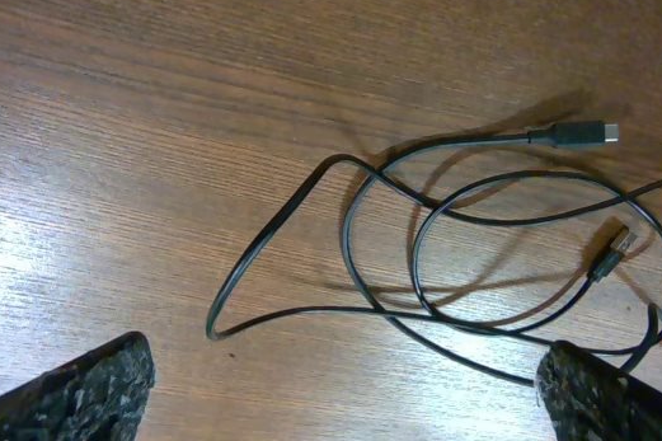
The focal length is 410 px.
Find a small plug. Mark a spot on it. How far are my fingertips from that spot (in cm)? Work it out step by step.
Where the fingertips would meet: at (351, 359), depth ≈ 9.5 cm
Small plug: at (613, 254), depth ≈ 23.6 cm
Forward = object depth - fingertip depth = 23.6 - 9.5 = 14.1 cm
Right of the fingertips ≈ 14.9 cm
Down from the fingertips ≈ -1.0 cm
Distance = √(forward² + right² + down²) = √(14.1² + 14.9² + (-1.0)²) = 20.5 cm
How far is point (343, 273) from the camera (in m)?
0.233
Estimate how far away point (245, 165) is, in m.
0.204
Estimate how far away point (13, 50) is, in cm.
17.6
